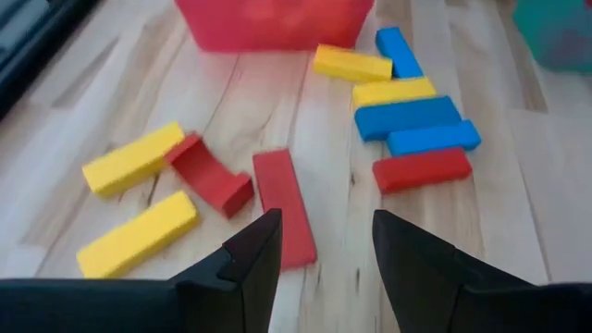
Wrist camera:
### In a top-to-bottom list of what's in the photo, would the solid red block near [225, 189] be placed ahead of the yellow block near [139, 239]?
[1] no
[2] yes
[2] yes

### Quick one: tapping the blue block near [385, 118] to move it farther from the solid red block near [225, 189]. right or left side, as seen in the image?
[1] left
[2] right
[1] left

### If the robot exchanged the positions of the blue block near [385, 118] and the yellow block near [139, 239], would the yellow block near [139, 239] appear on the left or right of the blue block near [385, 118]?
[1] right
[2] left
[1] right

